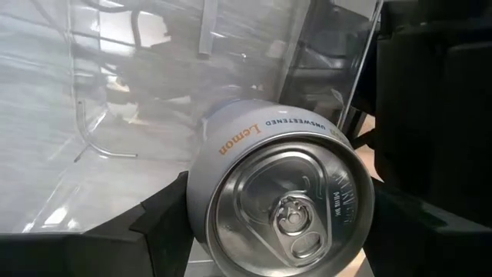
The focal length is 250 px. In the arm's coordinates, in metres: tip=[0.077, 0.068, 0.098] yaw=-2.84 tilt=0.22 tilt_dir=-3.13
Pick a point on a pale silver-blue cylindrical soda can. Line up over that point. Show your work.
Pale silver-blue cylindrical soda can: at (277, 193)
Spot straight below the gripper: (275, 181)
Gap right in the picture ≈ -0.007 m
Gap up in the picture ≈ 0.013 m (measured in the arm's xy plane; from this camera angle, the point appears below the landing spot)
Picture right, in the arm's axes = (cos(yaw), sin(yaw)) = (cos(-2.84), sin(-2.84)) = (-0.955, -0.297)
Picture up, in the arm's axes = (-sin(yaw), cos(yaw)) = (0.297, -0.955)
Move = gap right × picture right + gap up × picture up = -0.007 × (-0.955, -0.297) + 0.013 × (0.297, -0.955) = (0.011, -0.010) m
New position = tip + move = (0.077, 0.068) + (0.011, -0.010) = (0.088, 0.058) m
Distance to move = √(0.011² + (-0.010)²) = 0.015 m
Lined up before the move (within 0.02 m)? 0.015 < 0.02, so yes
